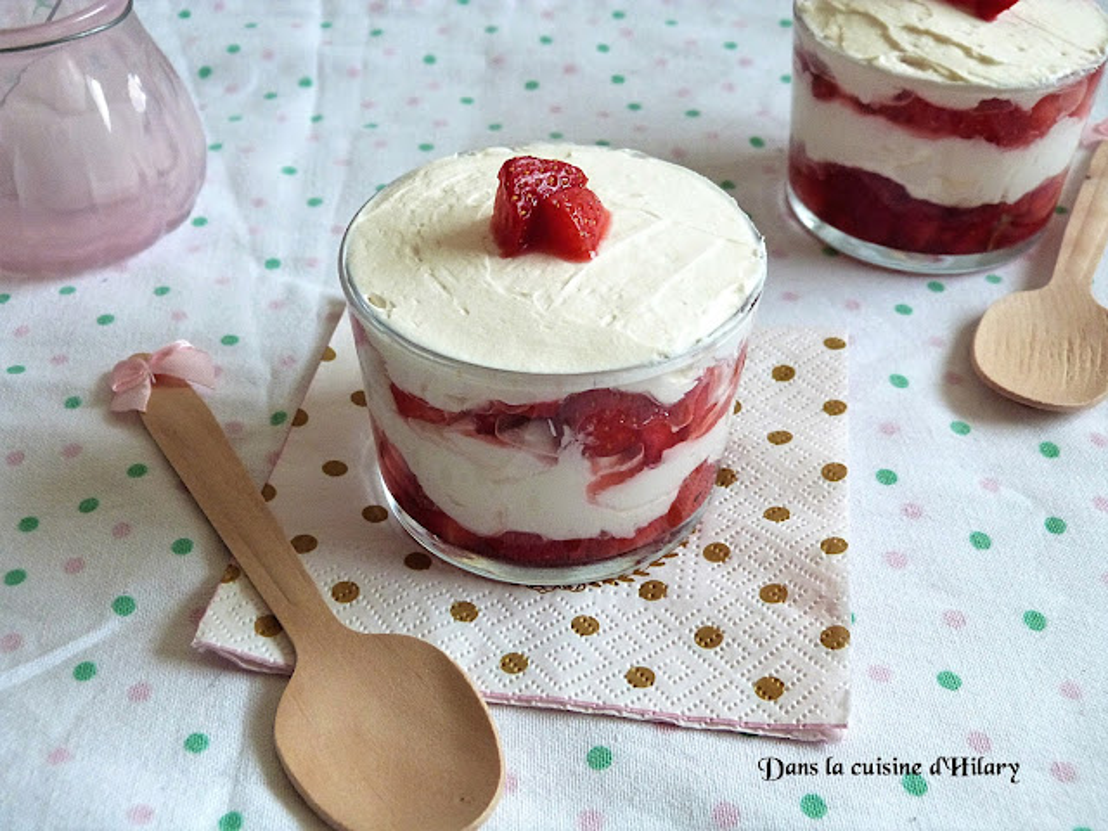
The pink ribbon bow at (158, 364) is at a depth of 426 millimeters.
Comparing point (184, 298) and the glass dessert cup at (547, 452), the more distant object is point (184, 298).
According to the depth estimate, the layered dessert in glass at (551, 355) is 341 millimeters from the camera.
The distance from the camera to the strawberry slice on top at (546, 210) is 359 millimeters.
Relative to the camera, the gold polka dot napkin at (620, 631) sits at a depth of 368 millimeters.
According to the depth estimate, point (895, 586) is 380 millimeters from the camera.
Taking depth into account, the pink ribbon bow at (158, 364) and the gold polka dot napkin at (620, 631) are 132 millimeters apart.
